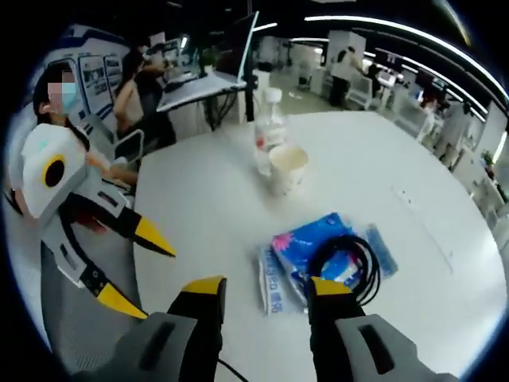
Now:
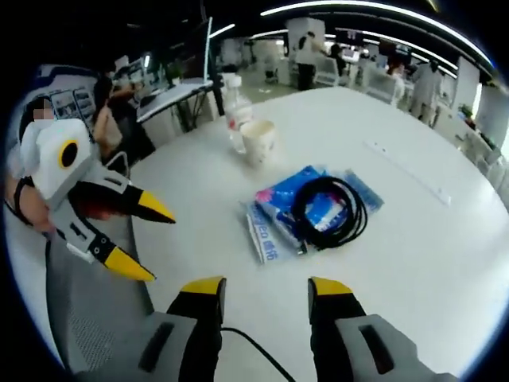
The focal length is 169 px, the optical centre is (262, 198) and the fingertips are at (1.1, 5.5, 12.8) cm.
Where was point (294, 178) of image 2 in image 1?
[317, 225]
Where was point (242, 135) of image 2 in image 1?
[271, 162]
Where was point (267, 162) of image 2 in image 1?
[291, 195]
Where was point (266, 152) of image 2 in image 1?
[292, 186]
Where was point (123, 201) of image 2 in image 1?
[119, 225]
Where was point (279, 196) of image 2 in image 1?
[297, 244]
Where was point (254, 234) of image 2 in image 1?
[263, 283]
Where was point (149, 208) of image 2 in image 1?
[147, 240]
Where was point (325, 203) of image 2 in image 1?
[342, 262]
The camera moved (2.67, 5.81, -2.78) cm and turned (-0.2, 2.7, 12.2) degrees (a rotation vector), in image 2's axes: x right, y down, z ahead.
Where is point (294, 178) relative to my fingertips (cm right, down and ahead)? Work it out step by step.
In image 1: (317, 225)
Lens distortion: small
Without the rotation = (317, 225) rotated by (0.2, -2.7, -12.2) degrees = (313, 213)
Disparity in y = 213 − 178 = 35 px
Pixels from centre = 213 − 198 = 15 px
Depth = (focal length × move down − pixels from centre × move ahead) ÷ disparity = (169 × 5.81 − 15 × (-2.78)) ÷ 35 = (981.89 − (-41.7)) ÷ 35 = 1023.59 ÷ 35 = 29.2 cm
Right of the camera ≈ 5.7 cm
Down from the camera ≈ -3.4 cm
Offset = (right, down, depth) − fingertips = (5.7, -3.4, 29.2) − (1.1, 5.5, 12.8) = (4.6, -8.9, 16.4) cm
Between the fingers? no
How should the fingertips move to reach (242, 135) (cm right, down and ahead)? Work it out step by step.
In image 1: (271, 162)
Lens distortion: too large to triangulate
Estimated depth ≈ 28.8 cm
Right of the camera ≈ -3.5 cm
Down from the camera ≈ -11.3 cm
Offset = (right, down, depth) − fingertips = (-3.5, -11.3, 28.8) − (1.1, 5.5, 12.8) = (-4.6, -16.8, 16.0) cm
Between the fingers? no
